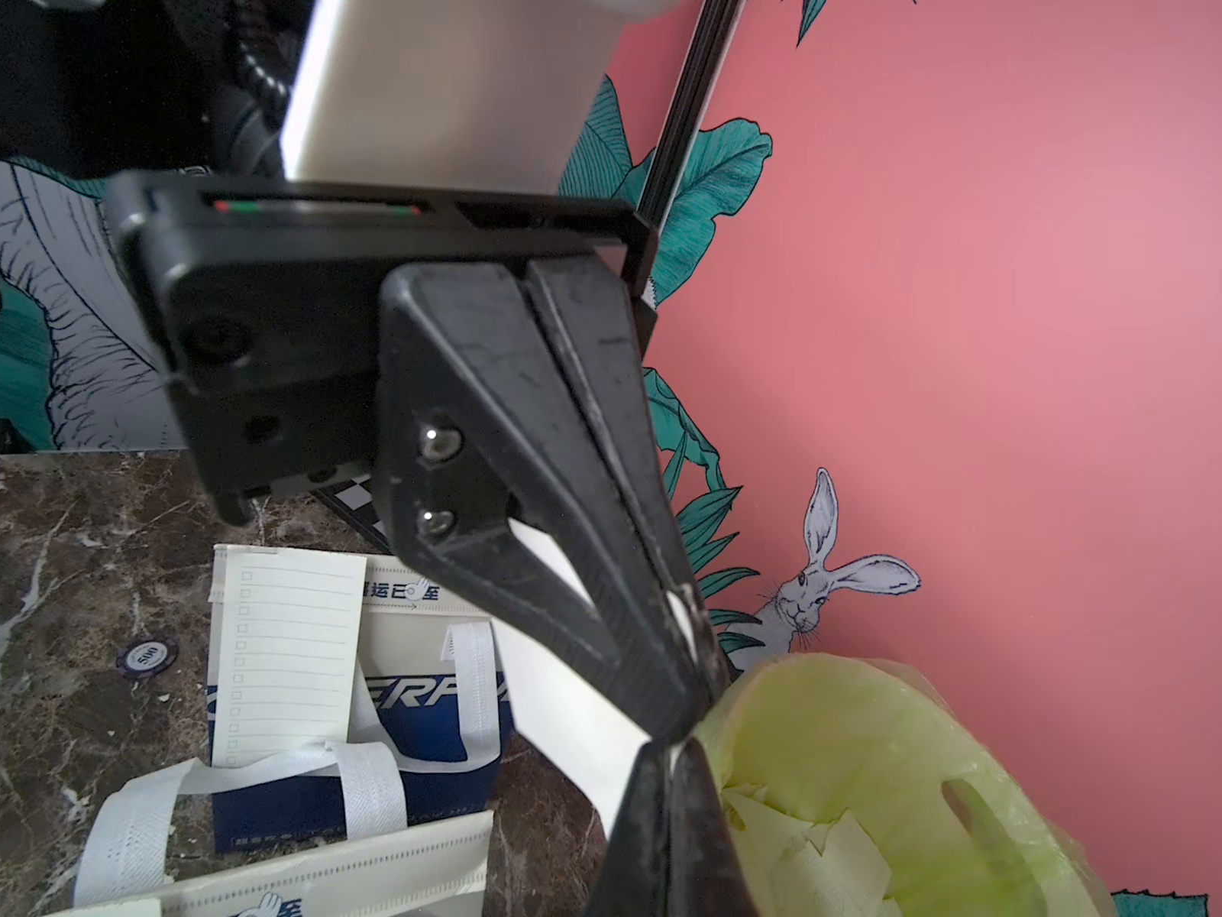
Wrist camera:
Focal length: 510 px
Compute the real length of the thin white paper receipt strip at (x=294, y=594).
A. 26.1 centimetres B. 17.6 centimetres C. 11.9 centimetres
C

